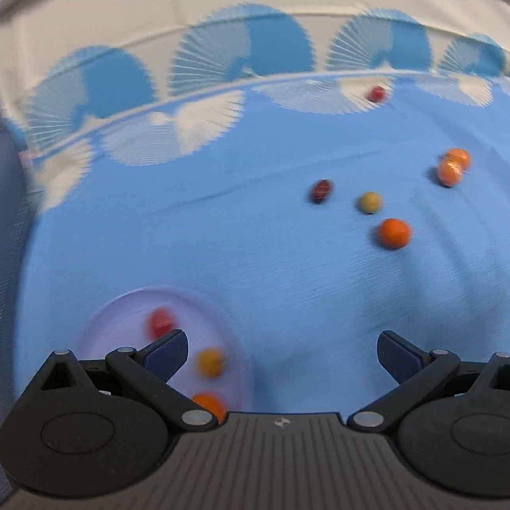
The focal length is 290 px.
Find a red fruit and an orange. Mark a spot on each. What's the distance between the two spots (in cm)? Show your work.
Red fruit: pixel (161, 323), depth ≈ 25.6 cm
Orange: pixel (394, 232), depth ≈ 28.9 cm
Offset in the image plane ≈ 24.8 cm
Depth offset = 28.9 − 25.6 = 3.3 cm
Total distance = √(offset in the image plane² + depth offset²) = √(24.8² + 3.3²) = 25.0 cm
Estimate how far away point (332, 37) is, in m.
0.432
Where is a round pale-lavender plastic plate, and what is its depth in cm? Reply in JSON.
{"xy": [119, 325], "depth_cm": 26.8}
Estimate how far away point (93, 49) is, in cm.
31.1
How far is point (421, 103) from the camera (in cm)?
44.4
